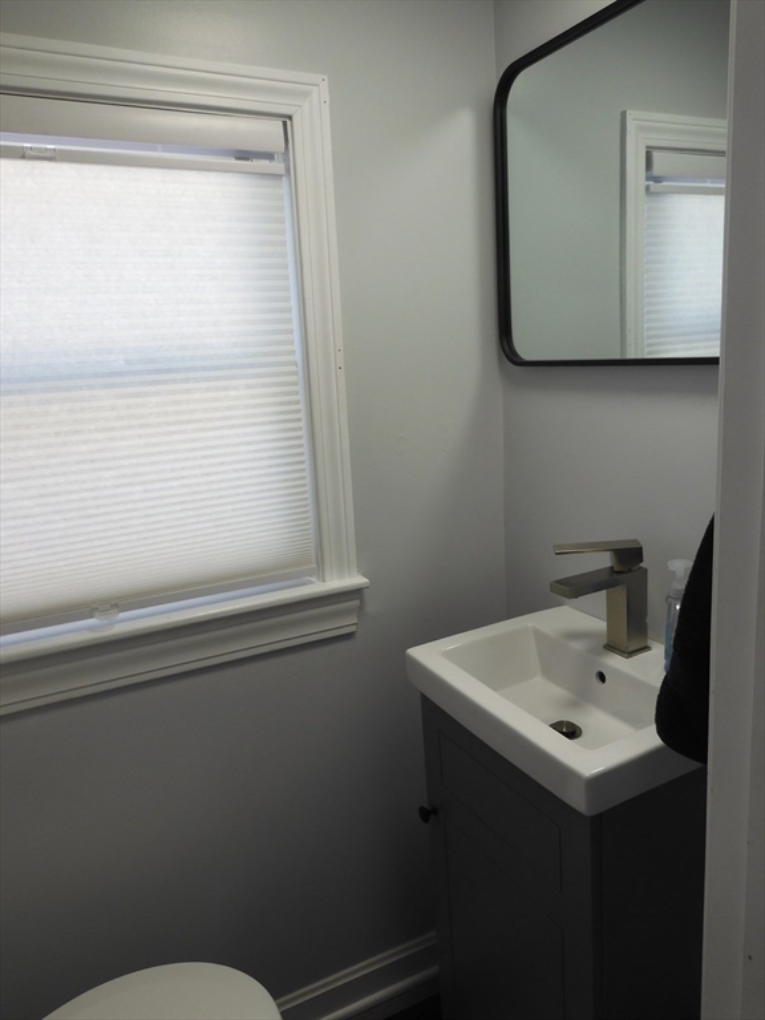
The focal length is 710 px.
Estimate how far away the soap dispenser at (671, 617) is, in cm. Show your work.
Endpoints: (674, 559), (667, 670)
Actual size ≈ 15.0 cm
Size in pixels = sqrt((674 - 667)^2 + (670 - 559)^2) = 111 px
Distance from the camera = focal length * actual size / size in pixels = 710 * 15.0 / 111 = 95.9 cm
